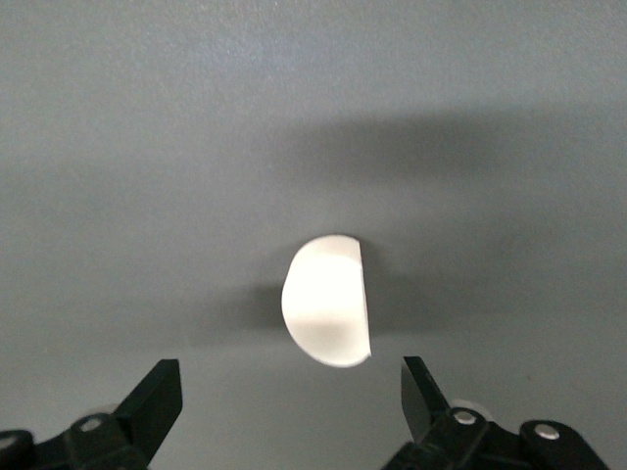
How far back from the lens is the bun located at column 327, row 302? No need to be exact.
approximately 19 centimeters
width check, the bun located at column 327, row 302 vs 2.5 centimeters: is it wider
yes
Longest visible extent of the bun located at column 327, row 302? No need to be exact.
approximately 7 centimeters
